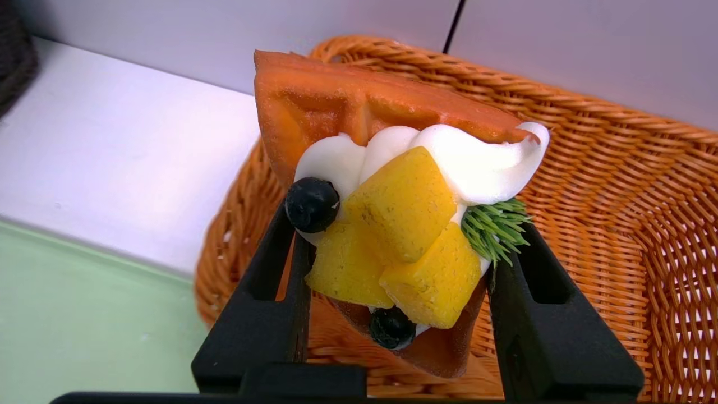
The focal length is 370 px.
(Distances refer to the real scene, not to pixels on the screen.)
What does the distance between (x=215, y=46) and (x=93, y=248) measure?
174 millimetres

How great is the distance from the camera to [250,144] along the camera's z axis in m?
0.297

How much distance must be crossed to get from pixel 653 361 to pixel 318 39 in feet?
1.006

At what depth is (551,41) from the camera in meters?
0.213

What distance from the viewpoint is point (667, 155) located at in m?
0.232

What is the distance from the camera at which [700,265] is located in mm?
224

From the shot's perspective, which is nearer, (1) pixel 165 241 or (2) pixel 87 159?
(1) pixel 165 241

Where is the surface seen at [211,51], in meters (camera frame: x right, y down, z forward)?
(-0.122, -0.124, 0.295)

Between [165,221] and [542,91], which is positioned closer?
[542,91]

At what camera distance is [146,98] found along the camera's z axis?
0.311 metres

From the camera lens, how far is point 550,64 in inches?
8.91

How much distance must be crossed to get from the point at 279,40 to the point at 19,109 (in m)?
0.222

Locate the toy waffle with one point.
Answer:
[331, 101]

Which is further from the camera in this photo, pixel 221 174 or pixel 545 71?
pixel 221 174

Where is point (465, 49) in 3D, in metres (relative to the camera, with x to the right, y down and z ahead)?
(0.067, -0.100, 0.234)

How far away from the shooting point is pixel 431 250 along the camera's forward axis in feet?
0.273

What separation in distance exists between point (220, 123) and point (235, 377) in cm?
27.5

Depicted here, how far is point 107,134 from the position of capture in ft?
0.948
